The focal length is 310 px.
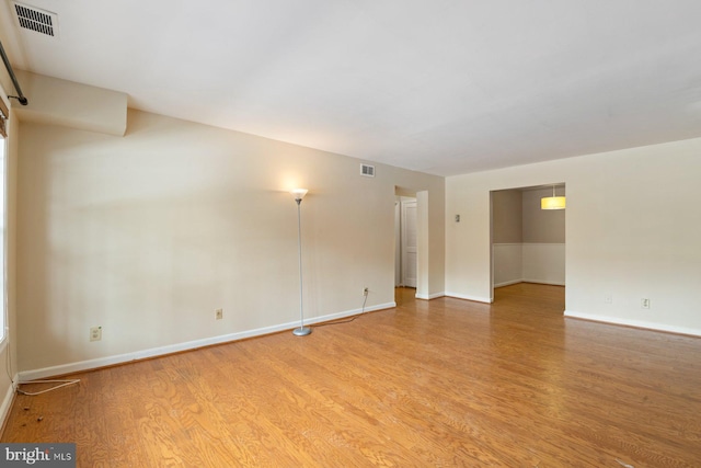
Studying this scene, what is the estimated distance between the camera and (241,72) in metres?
2.42

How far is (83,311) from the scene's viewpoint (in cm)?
282

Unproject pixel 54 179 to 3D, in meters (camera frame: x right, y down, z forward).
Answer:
(-2.56, -0.47, 2.71)

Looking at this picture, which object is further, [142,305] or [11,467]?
[142,305]

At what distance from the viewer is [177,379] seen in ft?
8.86

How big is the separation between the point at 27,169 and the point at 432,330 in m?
4.44

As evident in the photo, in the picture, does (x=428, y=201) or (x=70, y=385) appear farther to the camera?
(x=428, y=201)

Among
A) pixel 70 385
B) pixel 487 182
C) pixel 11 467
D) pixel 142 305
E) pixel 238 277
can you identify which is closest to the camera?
pixel 11 467

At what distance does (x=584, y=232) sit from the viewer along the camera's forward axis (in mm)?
4730

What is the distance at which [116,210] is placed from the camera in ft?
9.79

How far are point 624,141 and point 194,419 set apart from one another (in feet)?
18.1

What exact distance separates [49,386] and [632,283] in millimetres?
6606

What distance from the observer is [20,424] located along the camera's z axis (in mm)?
2016

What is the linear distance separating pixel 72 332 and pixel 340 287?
119 inches

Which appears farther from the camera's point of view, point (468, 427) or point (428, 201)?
point (428, 201)

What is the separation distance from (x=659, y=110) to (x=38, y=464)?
543 centimetres

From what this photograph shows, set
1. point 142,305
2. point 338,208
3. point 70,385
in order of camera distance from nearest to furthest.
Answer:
point 70,385 → point 142,305 → point 338,208

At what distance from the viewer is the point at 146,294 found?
3125mm

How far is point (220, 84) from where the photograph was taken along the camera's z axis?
2609mm

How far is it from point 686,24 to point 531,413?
2.57 m

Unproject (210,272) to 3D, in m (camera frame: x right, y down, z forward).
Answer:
(-1.56, 0.43, 3.51)

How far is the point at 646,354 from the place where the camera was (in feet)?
10.8

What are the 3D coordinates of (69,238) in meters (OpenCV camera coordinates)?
(-2.48, 0.04, 2.77)
